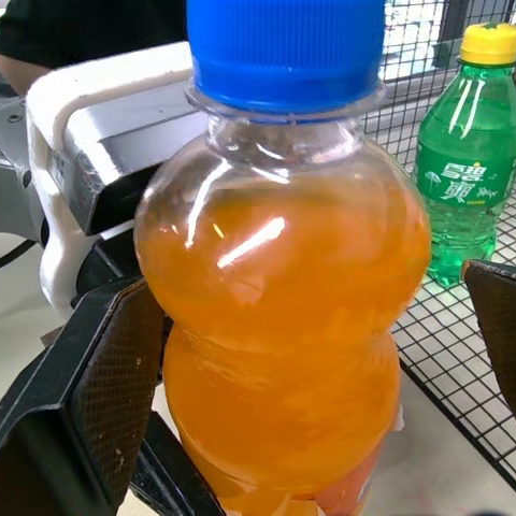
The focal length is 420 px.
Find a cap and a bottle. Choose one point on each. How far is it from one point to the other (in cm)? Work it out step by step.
Cap: pixel (268, 56), depth ≈ 5.3 cm
Bottle: pixel (473, 133), depth ≈ 23.5 cm
Gap in the image plane ≈ 11.8 cm
Depth gap = 23.5 - 5.3 = 18.2 cm
Total distance = sqrt(gap in the image plane^2 + depth gap^2) = sqrt(11.8^2 + 18.2^2) = 21.7 cm
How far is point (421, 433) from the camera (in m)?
0.22
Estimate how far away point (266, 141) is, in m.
0.06
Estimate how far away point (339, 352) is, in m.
0.08
